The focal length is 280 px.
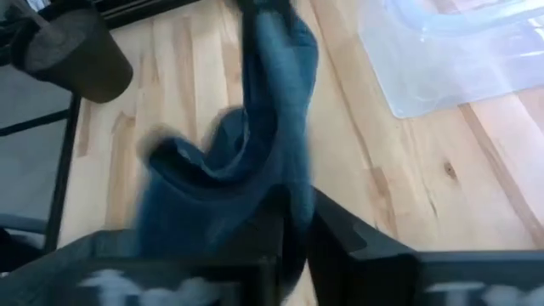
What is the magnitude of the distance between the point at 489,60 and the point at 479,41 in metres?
0.029

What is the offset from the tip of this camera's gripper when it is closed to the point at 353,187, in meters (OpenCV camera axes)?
(0.074, 0.017, 0.173)

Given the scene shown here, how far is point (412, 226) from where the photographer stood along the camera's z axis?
25.6cm

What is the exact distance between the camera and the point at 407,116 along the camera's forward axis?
0.299 metres

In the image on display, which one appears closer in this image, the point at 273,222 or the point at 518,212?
the point at 273,222

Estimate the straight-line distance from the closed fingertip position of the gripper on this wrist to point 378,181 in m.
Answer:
0.197

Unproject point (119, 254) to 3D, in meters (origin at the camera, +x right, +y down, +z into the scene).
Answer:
(-0.154, 0.104, 0.280)

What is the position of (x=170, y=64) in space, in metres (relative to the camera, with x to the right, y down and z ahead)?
(-0.150, -0.132, 0.412)

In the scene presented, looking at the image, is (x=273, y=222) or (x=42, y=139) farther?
(x=42, y=139)

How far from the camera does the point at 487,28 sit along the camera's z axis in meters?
0.320

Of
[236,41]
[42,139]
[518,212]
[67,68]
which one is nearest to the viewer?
[518,212]

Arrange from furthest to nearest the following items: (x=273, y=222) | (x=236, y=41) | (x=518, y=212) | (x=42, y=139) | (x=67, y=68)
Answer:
(x=42, y=139), (x=236, y=41), (x=67, y=68), (x=518, y=212), (x=273, y=222)

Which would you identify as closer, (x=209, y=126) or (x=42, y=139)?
(x=209, y=126)

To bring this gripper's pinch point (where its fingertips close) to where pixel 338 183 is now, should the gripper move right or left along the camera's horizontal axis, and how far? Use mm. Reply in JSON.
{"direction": "right", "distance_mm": 60}

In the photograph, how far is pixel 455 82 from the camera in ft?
0.992

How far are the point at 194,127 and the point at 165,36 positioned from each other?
0.191 meters

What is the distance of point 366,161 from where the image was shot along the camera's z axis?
29.0 centimetres

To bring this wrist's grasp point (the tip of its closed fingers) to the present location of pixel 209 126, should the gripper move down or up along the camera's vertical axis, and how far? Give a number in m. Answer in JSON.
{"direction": "up", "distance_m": 0.052}

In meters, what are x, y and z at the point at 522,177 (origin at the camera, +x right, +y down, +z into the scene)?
(0.232, 0.023, 0.252)

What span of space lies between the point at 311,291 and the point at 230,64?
30.0 centimetres

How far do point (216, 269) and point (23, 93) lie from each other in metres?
2.545

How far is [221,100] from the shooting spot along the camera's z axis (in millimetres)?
364

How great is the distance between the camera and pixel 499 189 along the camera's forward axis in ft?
0.827

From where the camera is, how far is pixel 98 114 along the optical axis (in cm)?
40.3

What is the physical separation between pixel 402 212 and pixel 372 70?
0.171 metres

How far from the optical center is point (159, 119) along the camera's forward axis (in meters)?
0.375

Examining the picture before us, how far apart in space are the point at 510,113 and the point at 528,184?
75 millimetres
